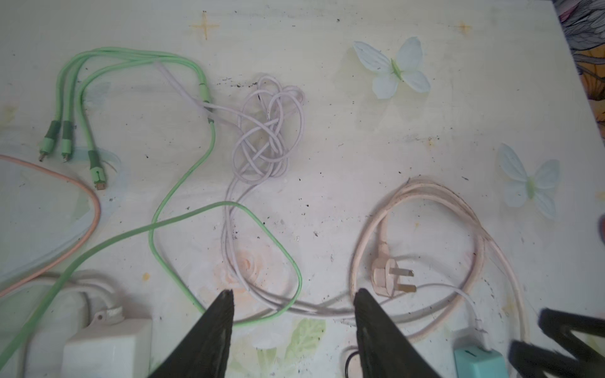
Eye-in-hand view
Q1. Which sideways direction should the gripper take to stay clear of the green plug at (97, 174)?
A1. right

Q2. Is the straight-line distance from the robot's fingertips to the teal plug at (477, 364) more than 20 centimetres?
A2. yep

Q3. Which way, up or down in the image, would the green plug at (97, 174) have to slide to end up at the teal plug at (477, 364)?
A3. down

